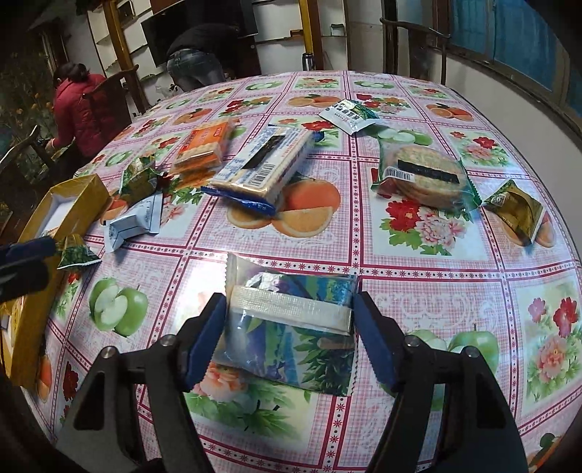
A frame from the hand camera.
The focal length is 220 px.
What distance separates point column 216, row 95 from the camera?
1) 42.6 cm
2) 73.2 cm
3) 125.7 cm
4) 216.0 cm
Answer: 1)
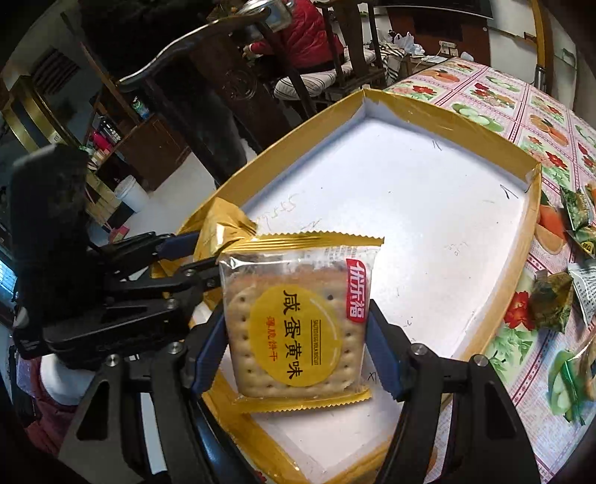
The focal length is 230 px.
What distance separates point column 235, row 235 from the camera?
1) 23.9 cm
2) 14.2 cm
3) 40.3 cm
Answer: 2)
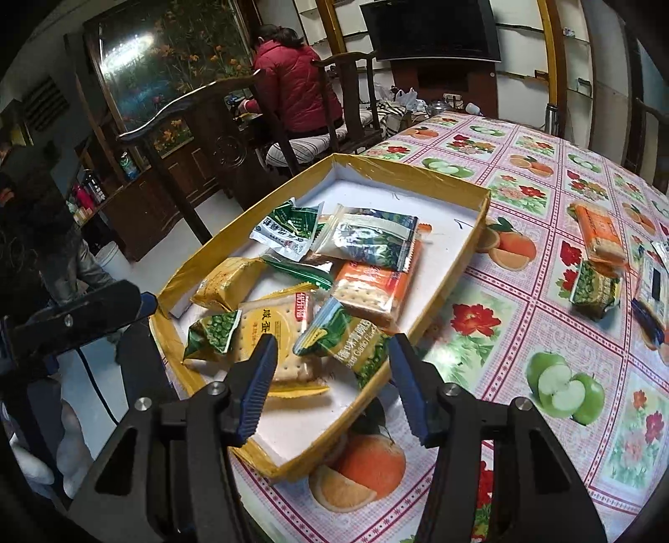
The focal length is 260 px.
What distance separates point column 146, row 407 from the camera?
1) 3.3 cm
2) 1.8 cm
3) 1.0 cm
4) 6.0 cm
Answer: 4)
